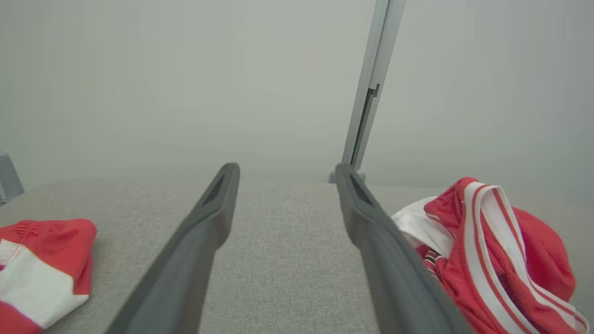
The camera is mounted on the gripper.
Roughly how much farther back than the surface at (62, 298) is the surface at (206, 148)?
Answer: 49.9 cm
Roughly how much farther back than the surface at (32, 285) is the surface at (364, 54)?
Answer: 40.7 cm
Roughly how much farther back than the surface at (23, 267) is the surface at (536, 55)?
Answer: 42.3 cm
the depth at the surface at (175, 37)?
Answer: 56.1 cm
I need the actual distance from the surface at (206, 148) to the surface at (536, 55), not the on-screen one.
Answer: 92.8 cm
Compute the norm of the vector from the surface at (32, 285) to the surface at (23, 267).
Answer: 2.0 cm
